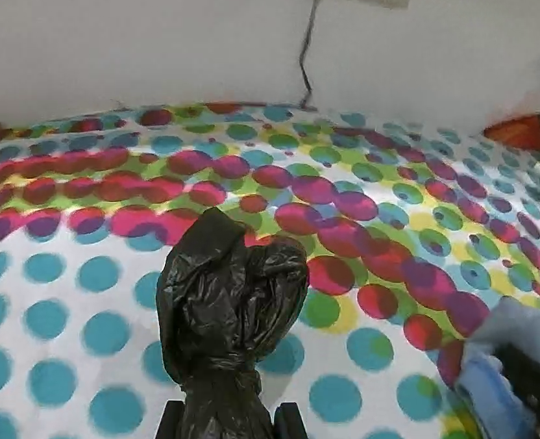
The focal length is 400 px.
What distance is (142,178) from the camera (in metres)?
0.263

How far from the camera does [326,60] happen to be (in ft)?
1.099

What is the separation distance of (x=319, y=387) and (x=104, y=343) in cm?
10.2

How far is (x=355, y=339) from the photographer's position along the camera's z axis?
0.615 ft

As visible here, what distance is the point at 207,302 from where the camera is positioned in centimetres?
11.8

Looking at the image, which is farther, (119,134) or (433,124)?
(433,124)

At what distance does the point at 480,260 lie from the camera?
24.5 cm

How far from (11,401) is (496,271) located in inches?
11.52

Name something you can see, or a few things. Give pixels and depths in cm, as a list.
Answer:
- tabletop (53, 339): 16.6 cm
- knotted black plastic bag (232, 320): 11.7 cm

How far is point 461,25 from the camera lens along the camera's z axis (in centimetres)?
31.3

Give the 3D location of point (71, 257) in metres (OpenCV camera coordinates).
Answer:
(-0.111, 0.018, 0.206)

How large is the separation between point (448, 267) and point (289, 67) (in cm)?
21.2

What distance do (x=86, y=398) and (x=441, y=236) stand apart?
23.3 centimetres

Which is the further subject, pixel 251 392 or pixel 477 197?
pixel 477 197

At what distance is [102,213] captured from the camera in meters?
0.234

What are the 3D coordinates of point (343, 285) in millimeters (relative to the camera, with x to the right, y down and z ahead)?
(40, 35, 213)

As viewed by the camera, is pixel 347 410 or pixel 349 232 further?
pixel 349 232

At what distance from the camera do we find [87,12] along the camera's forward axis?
0.272 metres
